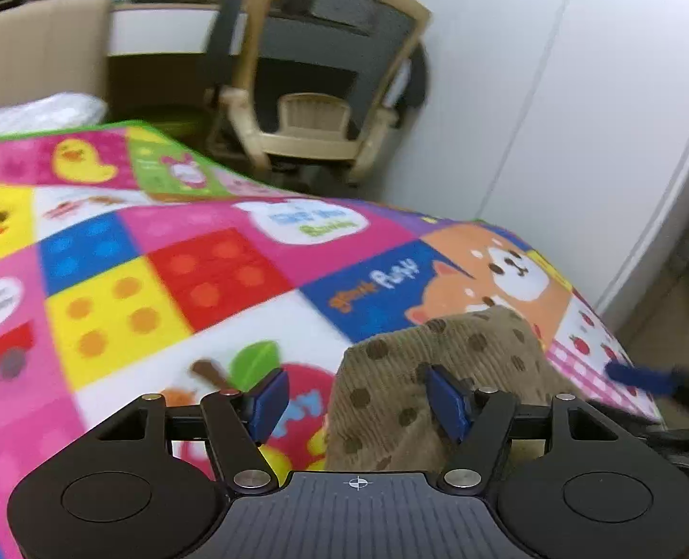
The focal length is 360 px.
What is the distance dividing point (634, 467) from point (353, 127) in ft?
3.243

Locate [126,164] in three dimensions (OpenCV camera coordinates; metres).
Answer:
(-0.381, -0.202, 0.510)

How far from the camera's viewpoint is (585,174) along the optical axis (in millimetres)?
562

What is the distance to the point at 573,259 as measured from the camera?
0.614m

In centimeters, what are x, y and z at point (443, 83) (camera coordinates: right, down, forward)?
(26.9, -54.3, 84.5)

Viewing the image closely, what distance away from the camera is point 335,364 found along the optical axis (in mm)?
236

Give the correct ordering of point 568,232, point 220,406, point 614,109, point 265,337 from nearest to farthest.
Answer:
point 220,406
point 265,337
point 614,109
point 568,232

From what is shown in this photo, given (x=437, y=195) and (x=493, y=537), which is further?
(x=437, y=195)

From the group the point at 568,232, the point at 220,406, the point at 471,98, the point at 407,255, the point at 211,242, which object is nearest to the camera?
the point at 220,406

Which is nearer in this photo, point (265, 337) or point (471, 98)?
point (265, 337)

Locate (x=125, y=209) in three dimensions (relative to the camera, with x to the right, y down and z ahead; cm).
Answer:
(-22.1, -7.1, 30.5)

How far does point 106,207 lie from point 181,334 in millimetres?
198

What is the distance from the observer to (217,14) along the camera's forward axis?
580mm

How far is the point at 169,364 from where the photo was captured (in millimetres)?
200

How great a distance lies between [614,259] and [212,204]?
677 mm

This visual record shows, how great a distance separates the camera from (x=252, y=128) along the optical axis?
78.6 cm

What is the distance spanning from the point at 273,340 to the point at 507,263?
32.3 cm

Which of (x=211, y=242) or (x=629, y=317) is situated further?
(x=629, y=317)

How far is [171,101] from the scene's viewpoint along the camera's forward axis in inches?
44.40

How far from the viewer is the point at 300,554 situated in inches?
1.62

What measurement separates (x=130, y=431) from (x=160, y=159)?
0.639 m

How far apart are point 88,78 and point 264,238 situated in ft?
3.103

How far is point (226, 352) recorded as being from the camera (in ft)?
0.726
